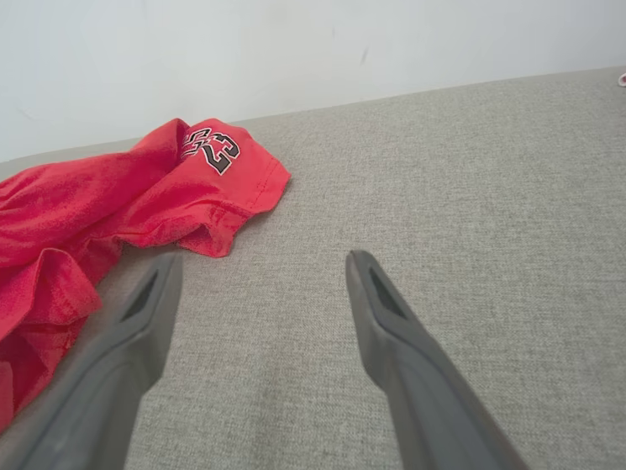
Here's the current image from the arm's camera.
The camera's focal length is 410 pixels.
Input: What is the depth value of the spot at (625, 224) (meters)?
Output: The depth is 0.191m.
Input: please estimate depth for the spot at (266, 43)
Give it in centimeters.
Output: 52.6cm or so.
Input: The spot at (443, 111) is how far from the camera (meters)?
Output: About 0.325m from the camera.
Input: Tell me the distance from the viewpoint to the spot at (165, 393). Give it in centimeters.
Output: Depth: 17.2cm.
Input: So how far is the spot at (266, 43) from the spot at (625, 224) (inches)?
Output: Roughly 17.9in in a straight line.
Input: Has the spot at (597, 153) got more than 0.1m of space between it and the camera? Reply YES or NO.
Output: YES.
